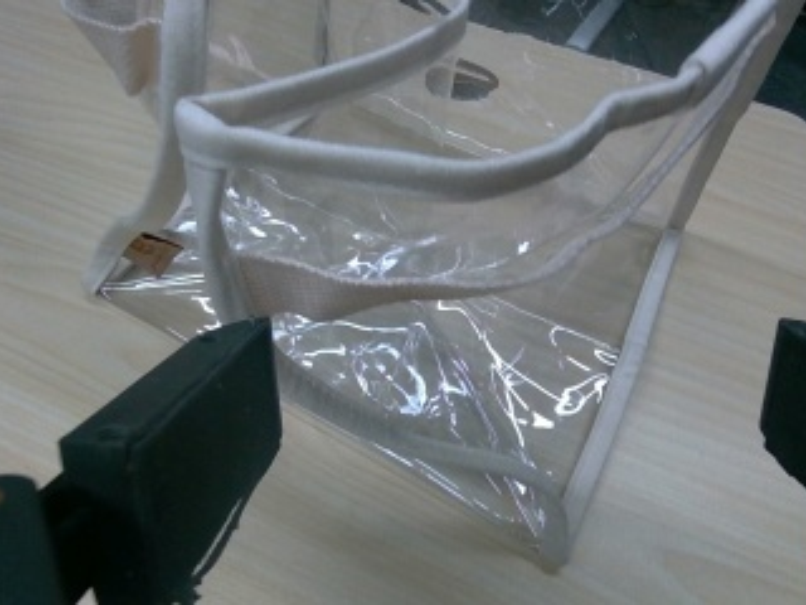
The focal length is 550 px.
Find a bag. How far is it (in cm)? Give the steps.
Location: (396, 265)
Endpoints: (86, 284), (663, 284)
Apparent size = 663 - 86 = 577 px
Actual size ~ 28.9 cm
Distance = focal length * actual size / apparent size = 550 * 28.9 / 577 = 27.5 cm
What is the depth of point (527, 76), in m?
0.403
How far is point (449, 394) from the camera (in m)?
0.244
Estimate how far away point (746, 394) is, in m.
0.257
